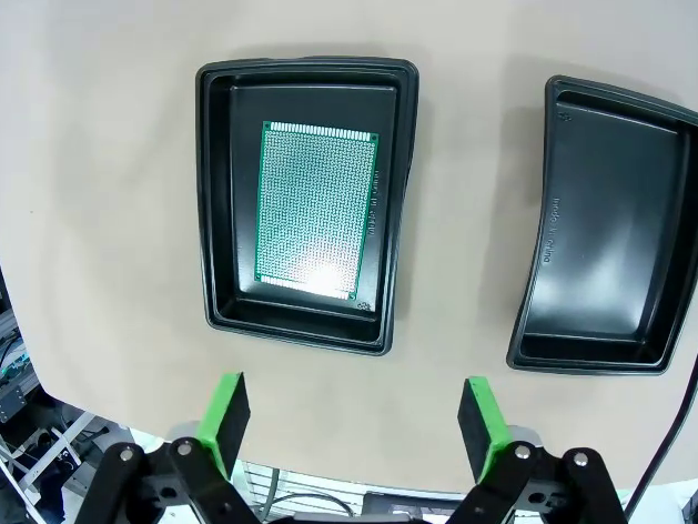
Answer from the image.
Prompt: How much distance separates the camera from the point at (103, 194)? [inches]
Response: ~12in.

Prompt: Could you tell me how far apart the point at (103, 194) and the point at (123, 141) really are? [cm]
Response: ~6cm.

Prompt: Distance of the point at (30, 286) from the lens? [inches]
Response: ~15in.

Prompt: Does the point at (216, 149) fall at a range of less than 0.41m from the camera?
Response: Yes.

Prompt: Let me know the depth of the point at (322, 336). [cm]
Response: ~28cm.

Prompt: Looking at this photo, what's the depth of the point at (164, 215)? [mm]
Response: ~299mm.

